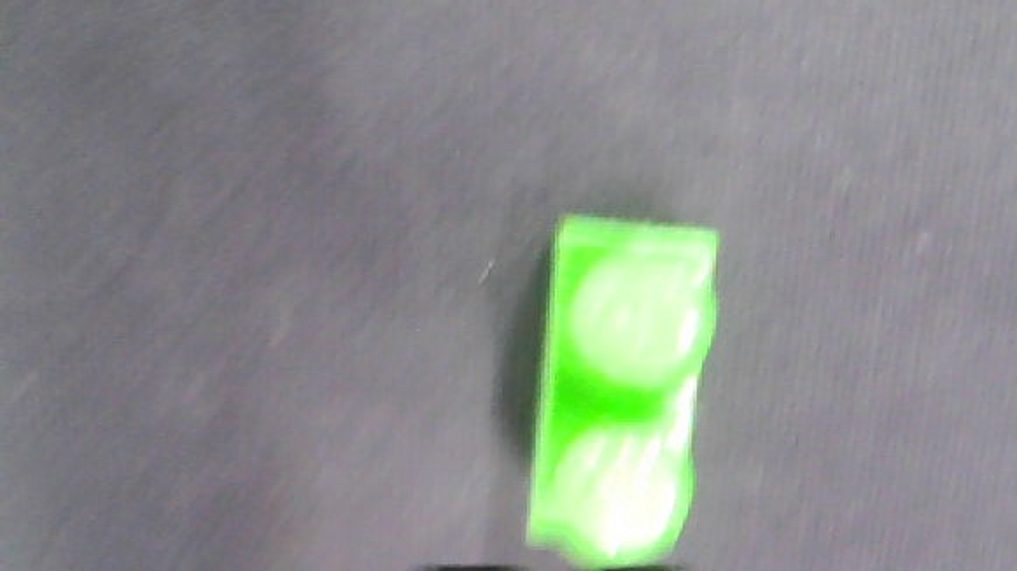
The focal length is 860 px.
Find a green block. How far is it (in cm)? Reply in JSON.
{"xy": [632, 296], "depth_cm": 15.9}
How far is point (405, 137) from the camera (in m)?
0.187
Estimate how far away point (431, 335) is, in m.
0.197
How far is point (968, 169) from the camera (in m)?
0.186
